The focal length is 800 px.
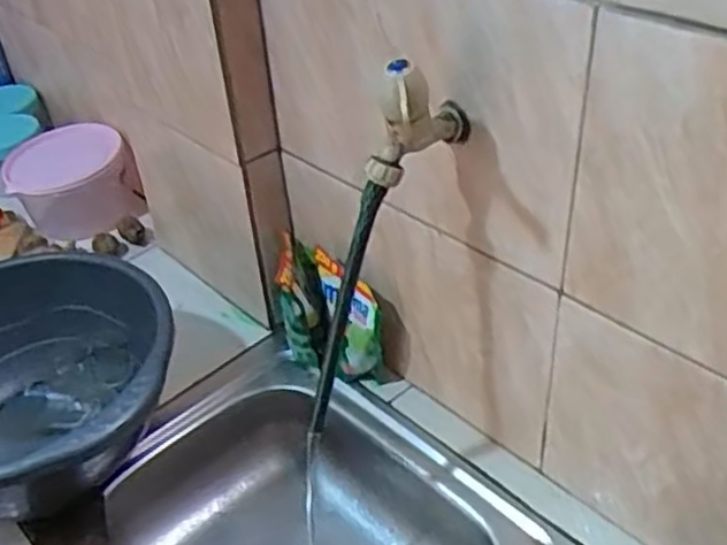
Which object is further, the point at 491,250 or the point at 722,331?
the point at 491,250

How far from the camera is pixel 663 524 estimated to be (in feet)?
2.499

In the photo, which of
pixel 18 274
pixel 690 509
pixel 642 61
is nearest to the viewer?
pixel 642 61

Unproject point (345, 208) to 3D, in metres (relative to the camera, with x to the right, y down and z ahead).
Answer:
(-0.021, -0.072, 0.913)

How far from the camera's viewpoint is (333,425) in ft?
3.499

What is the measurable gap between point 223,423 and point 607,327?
0.505 m

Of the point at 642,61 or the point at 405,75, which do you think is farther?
the point at 405,75

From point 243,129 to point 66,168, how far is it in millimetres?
494

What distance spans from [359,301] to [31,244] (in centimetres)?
58.5

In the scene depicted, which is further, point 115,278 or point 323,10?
point 115,278

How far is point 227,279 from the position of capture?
127.9cm

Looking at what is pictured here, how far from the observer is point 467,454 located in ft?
2.923

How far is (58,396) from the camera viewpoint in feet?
3.066

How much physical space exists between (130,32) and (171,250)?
0.369 m

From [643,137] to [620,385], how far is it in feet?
0.795

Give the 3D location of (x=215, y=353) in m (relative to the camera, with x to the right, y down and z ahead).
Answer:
(-0.195, 0.107, 1.044)

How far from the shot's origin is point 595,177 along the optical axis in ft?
2.050

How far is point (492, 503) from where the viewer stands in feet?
2.787

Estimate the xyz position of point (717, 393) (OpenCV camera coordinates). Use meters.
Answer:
(0.273, 0.094, 0.630)

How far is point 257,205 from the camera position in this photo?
3.308 ft

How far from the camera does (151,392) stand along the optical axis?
0.791 metres

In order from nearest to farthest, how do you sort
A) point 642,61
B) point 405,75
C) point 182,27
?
point 642,61, point 405,75, point 182,27

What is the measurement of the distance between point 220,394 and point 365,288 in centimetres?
26.1
